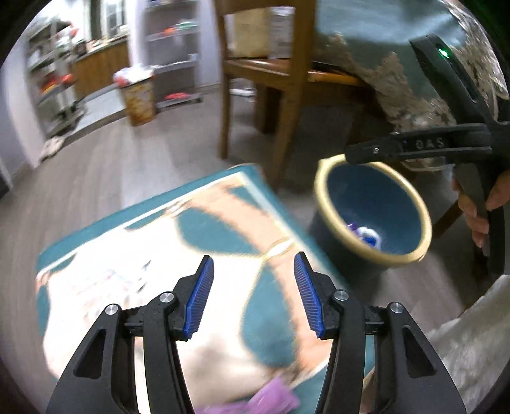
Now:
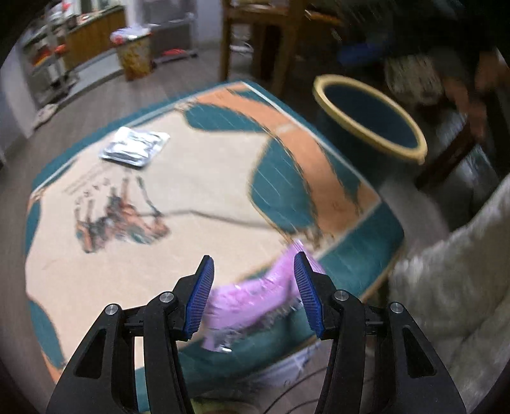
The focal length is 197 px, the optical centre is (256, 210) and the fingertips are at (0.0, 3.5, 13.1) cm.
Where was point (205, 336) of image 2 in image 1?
out of view
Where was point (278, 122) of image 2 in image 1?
[273, 240]
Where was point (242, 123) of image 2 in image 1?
[235, 240]
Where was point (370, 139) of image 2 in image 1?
[365, 252]
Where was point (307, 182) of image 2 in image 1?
[293, 318]
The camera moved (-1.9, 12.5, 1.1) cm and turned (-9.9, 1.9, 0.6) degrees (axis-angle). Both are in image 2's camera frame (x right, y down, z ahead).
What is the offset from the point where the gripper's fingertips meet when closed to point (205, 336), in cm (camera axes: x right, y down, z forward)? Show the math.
In image 1: out of view, so can't triangulate
Depth ≈ 13.2 cm
Right of the camera ≈ -4.1 cm
Down from the camera ≈ 10.2 cm
Offset = (right, down, depth) - fingertips = (-4.1, 10.2, 13.2) - (0.0, 3.5, 13.1) = (-4.1, 6.7, 0.1) cm
Is that point where the fingertips would close? no
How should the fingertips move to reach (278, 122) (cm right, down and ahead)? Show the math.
In image 1: (273, 240)
Lens distortion: too large to triangulate
Depth ≈ 27.6 cm
Right of the camera ≈ 3.4 cm
Down from the camera ≈ -13.3 cm
Offset = (right, down, depth) - fingertips = (3.4, -13.3, 27.6) - (0.0, 3.5, 13.1) = (3.4, -16.8, 14.5) cm
Is that point where the fingertips would close? no
